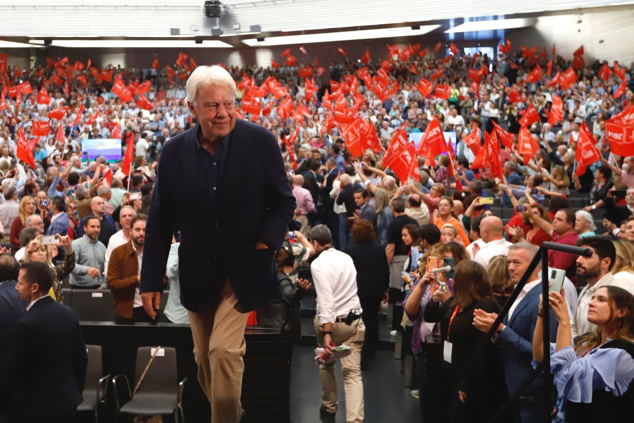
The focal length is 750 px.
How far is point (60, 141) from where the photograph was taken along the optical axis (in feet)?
55.0

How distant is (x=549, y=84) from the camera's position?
2066 cm

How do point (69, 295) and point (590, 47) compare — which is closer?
point (69, 295)

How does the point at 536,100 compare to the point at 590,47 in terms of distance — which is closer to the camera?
the point at 536,100

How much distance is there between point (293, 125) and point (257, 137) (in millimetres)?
16568

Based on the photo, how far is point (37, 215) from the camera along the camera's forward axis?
25.1 feet

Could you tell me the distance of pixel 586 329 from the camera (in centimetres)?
504

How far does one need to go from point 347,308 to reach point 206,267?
3.17m

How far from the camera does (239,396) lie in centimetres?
316

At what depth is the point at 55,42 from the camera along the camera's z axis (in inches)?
1260

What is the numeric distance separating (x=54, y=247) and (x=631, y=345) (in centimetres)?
499

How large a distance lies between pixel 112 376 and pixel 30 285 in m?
1.68

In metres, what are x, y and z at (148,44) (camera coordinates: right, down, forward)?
(-7.43, -7.36, 32.85)

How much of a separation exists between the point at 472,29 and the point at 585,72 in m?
8.98

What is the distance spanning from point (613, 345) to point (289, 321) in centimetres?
242

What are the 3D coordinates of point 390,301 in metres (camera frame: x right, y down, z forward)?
(0.88, 1.08, 8.96)

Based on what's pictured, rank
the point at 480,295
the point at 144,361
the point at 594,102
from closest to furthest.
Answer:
the point at 480,295 < the point at 144,361 < the point at 594,102

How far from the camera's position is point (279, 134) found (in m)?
19.0

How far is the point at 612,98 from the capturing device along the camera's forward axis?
717 inches

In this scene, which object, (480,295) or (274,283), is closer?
(274,283)

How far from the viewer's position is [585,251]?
10.1 feet

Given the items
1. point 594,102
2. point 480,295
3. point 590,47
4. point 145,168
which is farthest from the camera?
point 590,47

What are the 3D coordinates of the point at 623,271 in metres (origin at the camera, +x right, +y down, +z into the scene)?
(2.13, 0.42, 5.30)
